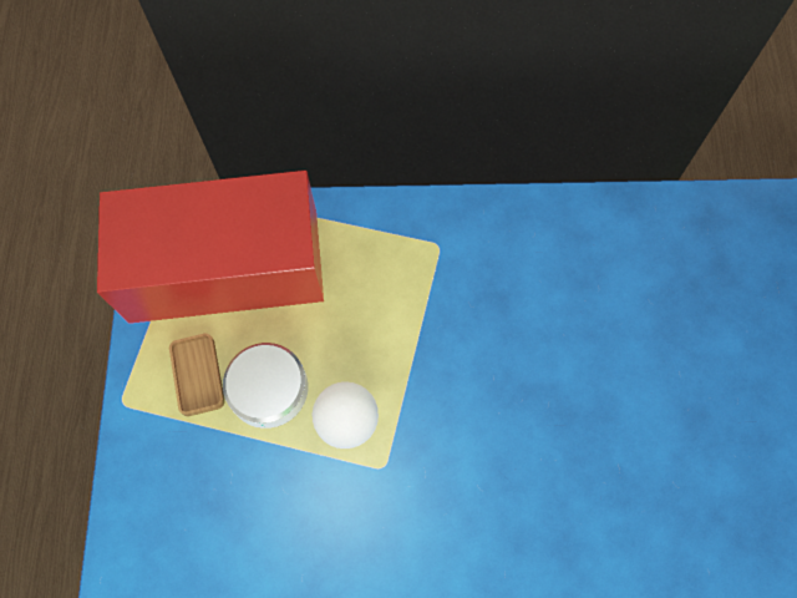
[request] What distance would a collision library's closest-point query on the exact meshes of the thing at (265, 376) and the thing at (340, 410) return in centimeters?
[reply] 1.6
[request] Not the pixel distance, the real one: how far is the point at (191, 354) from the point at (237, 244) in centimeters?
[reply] 14.2
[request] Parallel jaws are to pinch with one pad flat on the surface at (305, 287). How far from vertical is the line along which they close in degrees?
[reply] 90
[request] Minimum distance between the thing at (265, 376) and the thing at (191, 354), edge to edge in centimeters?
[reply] 0.5
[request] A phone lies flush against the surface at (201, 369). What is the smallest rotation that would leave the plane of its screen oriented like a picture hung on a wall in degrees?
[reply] 90
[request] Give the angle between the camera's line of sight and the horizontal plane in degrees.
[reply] 69
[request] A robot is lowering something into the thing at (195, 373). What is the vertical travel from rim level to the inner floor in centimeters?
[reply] 0.8
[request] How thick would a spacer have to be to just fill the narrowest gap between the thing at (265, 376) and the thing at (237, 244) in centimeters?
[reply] 5.0
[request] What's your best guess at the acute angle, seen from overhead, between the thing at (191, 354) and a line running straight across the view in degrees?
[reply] 76
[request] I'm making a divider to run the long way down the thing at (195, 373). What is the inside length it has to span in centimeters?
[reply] 7.8
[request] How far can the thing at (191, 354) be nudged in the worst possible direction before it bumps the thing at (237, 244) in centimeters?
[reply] 2.5
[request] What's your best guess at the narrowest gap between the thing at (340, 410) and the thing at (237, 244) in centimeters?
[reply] 10.5
